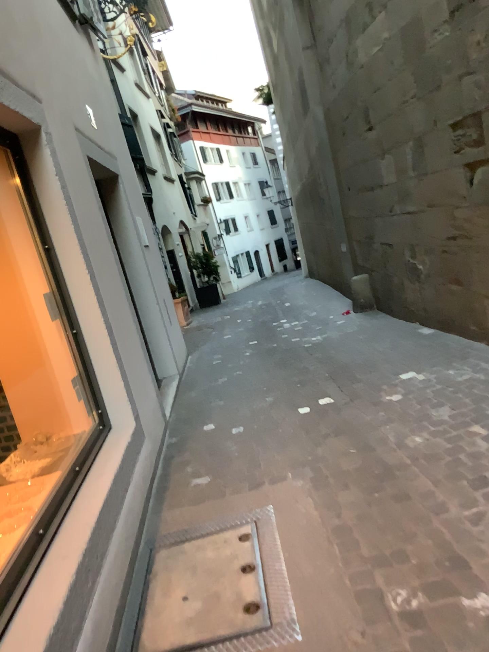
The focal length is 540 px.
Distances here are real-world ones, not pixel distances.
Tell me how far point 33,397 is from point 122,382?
1.64 ft

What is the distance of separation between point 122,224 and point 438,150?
2608 millimetres

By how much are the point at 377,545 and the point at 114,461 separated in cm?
126

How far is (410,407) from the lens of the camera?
3363 mm

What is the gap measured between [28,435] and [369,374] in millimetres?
2493

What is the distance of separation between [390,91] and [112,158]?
2.53 meters

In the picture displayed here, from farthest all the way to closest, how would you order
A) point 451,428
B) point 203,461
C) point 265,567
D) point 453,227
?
point 453,227 > point 203,461 > point 451,428 > point 265,567

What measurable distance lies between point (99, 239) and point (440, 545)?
2.55 metres

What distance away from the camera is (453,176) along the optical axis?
400 centimetres

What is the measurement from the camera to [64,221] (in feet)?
9.64

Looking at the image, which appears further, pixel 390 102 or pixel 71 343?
pixel 390 102

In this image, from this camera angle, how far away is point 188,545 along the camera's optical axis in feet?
7.87

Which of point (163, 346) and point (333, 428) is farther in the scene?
point (163, 346)

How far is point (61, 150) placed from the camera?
304cm

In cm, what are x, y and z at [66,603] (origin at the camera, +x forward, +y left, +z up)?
(167, 55, -88)

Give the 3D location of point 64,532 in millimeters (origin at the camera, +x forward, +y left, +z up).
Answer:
(1983, 660, -784)

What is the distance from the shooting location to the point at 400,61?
445 cm

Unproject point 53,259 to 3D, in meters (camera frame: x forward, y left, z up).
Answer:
(2.96, 1.04, 0.32)

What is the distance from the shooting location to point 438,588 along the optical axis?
1.81 meters

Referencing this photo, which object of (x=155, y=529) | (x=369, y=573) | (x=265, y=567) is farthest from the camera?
(x=155, y=529)

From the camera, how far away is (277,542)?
7.41 ft

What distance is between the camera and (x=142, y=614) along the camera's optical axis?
6.69 feet

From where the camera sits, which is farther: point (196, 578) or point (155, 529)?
point (155, 529)
